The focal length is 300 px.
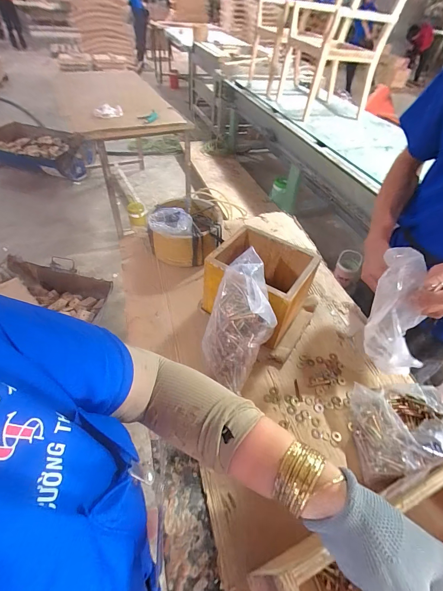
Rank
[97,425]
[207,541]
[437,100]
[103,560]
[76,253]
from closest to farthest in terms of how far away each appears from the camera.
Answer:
[103,560], [97,425], [207,541], [437,100], [76,253]

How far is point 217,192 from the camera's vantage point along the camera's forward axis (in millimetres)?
2768

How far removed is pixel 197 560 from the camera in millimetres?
453

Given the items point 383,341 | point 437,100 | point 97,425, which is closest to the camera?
point 97,425

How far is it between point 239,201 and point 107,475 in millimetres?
2738

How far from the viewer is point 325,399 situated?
64.3 centimetres

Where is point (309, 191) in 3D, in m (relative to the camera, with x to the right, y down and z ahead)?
(0.788, -0.933, 2.686)

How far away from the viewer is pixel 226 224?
42.82 inches

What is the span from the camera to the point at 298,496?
0.241 metres

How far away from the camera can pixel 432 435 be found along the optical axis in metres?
0.557

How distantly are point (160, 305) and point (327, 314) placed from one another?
1.495 feet

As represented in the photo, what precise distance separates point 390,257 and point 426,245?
0.179 meters

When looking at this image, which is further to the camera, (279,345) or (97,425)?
(279,345)

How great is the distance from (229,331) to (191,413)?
320 mm

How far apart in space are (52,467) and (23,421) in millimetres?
35

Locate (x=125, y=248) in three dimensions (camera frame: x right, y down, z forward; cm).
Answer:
(-31.2, -15.2, 97.3)

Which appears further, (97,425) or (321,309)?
(321,309)

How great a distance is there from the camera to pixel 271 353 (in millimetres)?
705

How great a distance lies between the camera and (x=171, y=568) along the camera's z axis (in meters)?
0.445

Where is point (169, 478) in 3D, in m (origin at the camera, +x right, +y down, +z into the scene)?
(-0.091, 0.321, 0.523)

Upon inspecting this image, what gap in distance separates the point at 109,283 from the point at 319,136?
1.918 m

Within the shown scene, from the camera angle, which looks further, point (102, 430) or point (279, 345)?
point (279, 345)

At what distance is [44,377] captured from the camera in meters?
0.213
